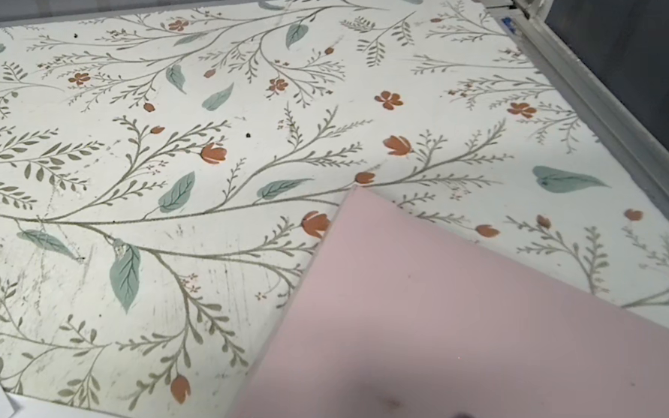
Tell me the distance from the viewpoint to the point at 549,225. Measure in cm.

28 cm

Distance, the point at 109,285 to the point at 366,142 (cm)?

16 cm

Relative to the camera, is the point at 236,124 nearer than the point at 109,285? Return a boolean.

false

